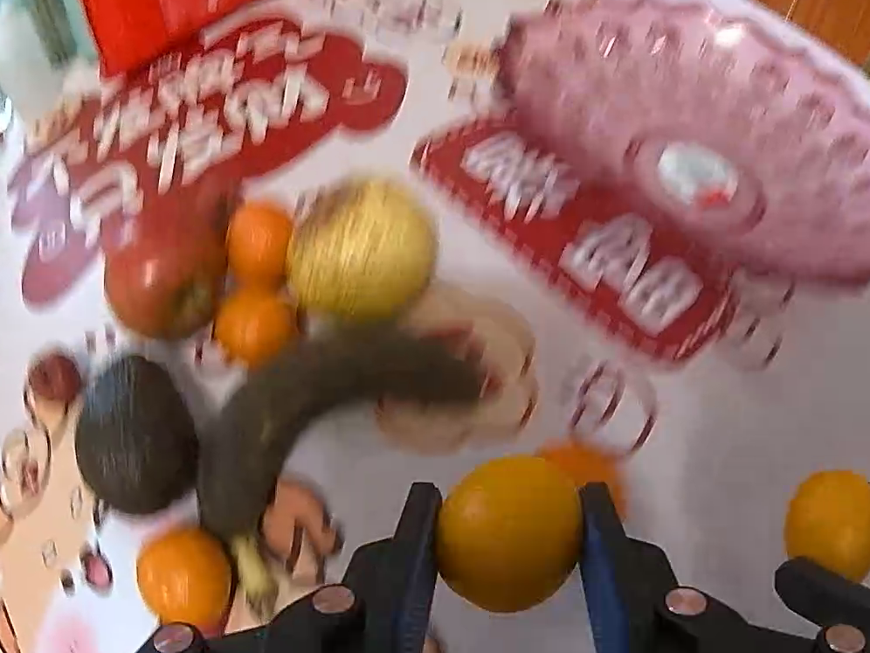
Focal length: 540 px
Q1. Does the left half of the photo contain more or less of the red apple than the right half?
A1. More

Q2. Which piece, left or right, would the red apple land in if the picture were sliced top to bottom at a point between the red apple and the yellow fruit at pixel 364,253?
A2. Left

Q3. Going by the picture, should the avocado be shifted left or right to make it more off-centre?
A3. Left

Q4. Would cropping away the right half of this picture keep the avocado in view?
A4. Yes

